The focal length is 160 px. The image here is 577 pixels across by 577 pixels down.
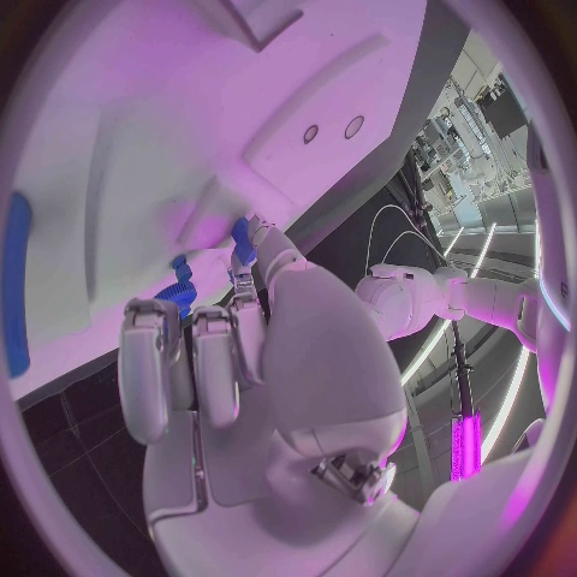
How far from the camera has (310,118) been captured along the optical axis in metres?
0.078

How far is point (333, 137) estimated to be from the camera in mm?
106

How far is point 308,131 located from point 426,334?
160.1 cm

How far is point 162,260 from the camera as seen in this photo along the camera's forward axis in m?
0.105

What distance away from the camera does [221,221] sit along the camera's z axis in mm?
115

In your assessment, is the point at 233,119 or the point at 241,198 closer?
the point at 233,119

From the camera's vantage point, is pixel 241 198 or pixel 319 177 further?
pixel 319 177

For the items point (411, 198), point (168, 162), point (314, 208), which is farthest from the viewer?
point (411, 198)

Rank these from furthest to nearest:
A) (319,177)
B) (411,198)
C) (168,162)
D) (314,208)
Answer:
1. (411,198)
2. (314,208)
3. (319,177)
4. (168,162)

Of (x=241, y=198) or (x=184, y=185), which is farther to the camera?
(x=241, y=198)

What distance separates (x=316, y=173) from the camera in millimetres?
144

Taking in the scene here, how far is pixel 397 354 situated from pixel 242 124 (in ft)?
4.618

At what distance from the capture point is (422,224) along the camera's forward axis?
1.572ft

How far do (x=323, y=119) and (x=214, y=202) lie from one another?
85mm

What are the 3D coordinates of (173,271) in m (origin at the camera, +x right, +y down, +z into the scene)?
(-0.098, -0.013, 0.127)

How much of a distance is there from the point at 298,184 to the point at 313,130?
53 mm

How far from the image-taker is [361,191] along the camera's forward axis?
1.137 feet

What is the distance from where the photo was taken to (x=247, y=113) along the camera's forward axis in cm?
6.1

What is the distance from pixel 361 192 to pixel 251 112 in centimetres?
38.7

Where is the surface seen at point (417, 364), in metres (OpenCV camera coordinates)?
(1.999, 0.903, 1.834)

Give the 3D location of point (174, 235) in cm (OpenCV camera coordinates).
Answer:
(-7.4, -3.0, 9.5)

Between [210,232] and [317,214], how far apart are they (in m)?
0.222

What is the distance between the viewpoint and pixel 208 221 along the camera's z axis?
10.4cm
